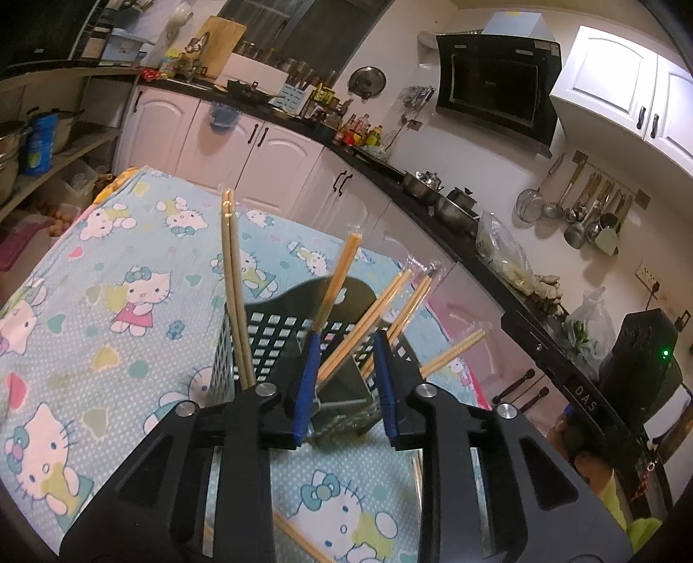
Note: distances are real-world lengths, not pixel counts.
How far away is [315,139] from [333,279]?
61.01 inches

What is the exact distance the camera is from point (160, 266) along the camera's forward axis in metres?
0.31

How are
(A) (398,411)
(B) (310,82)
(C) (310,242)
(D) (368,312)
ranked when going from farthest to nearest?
(B) (310,82), (C) (310,242), (D) (368,312), (A) (398,411)

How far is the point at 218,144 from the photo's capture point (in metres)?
1.27

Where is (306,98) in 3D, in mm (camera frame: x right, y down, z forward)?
(-302, -1363, 1709)

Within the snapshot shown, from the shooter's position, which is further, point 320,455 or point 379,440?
point 379,440

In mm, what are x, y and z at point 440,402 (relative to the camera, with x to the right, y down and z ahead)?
(28, 37, 69)

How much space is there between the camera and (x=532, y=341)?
0.534 ft

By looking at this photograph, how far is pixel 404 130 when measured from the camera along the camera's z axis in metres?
1.80

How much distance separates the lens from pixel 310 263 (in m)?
0.53

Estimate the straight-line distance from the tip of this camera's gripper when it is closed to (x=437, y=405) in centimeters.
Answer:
6.8

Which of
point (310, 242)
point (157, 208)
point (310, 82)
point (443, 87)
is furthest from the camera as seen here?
point (310, 82)

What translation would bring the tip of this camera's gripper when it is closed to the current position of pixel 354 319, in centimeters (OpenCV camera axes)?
(0.8, 0.4, 11.0)

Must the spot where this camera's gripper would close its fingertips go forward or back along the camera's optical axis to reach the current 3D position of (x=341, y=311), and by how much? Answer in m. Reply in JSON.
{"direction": "forward", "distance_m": 0.097}

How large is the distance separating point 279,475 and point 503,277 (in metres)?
0.66

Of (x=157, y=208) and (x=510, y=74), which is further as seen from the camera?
(x=510, y=74)

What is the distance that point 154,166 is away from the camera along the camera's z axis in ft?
3.85

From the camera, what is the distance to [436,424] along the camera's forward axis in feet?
0.20

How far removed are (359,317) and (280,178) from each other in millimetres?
1529

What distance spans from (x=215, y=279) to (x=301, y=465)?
10.64 inches

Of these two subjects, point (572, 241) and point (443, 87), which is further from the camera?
point (443, 87)

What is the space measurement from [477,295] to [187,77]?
6.559 ft

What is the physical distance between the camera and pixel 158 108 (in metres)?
0.96

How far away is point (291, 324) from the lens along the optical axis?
0.21m

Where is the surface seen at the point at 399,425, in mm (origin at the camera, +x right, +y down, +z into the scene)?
(15, 42, 65)

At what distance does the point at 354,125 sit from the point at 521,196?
126.3 cm

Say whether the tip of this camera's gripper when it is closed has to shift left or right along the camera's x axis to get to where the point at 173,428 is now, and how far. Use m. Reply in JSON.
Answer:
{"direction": "left", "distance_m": 0.047}
